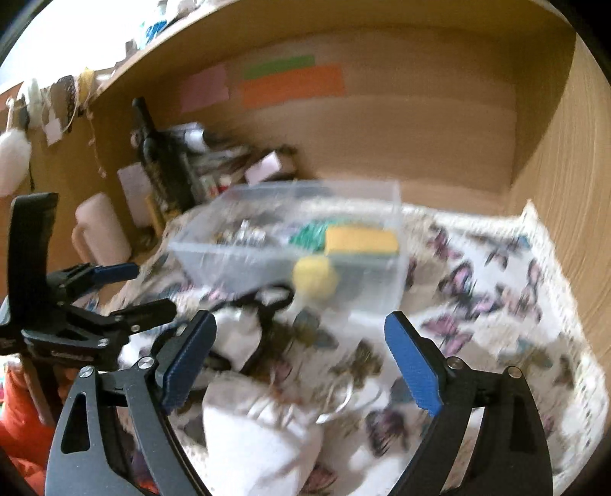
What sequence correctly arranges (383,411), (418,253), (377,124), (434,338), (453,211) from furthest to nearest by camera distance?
(453,211), (377,124), (418,253), (434,338), (383,411)

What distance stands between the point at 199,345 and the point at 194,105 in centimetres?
54.6

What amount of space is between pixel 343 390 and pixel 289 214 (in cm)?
29.9

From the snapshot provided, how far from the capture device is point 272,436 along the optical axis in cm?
9.9

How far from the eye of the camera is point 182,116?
0.45m

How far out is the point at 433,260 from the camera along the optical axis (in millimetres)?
252

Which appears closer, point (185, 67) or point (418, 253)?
point (418, 253)

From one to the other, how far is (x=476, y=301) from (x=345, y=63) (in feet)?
1.30

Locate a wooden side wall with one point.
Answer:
(573, 191)

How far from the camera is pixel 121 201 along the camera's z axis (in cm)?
39.8

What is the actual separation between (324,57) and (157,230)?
47.6cm

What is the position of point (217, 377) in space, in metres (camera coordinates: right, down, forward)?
(-0.060, 0.090, 0.146)

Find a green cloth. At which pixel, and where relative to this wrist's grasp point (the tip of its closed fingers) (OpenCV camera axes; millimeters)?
(309,237), offset (11, -56, 152)

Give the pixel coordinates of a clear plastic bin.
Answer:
(267,263)

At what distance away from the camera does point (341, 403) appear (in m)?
0.15

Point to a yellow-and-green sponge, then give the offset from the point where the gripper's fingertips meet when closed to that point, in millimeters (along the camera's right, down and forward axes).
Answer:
(359,244), offset (50, -44, 69)

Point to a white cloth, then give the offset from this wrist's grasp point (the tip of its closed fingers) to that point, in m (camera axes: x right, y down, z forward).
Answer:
(260, 431), offset (-0.023, 0.061, -0.029)

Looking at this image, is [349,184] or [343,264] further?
[349,184]

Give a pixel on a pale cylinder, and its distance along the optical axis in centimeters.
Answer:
(101,229), 32.8 centimeters

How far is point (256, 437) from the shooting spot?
98 mm

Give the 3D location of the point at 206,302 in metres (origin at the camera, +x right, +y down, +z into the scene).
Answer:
(-0.110, 0.059, 0.260)

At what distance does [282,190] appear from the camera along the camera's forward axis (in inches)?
13.29

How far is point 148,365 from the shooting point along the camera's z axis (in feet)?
0.21
